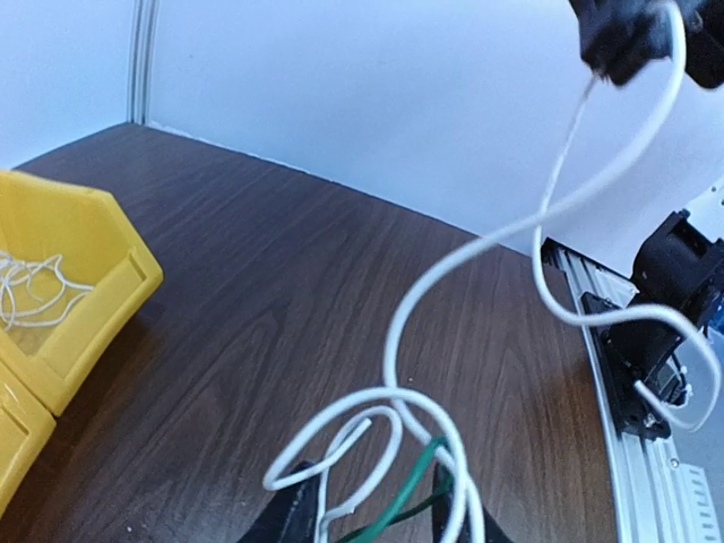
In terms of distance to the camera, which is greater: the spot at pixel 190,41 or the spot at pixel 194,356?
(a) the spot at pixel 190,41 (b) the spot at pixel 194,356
a
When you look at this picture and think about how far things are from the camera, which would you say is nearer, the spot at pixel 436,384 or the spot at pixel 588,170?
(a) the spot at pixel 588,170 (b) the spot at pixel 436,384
b
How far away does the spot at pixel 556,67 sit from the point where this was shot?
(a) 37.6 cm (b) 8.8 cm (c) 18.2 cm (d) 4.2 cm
a
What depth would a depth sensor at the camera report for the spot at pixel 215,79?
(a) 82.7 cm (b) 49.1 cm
b
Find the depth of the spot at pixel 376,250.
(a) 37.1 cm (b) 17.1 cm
a
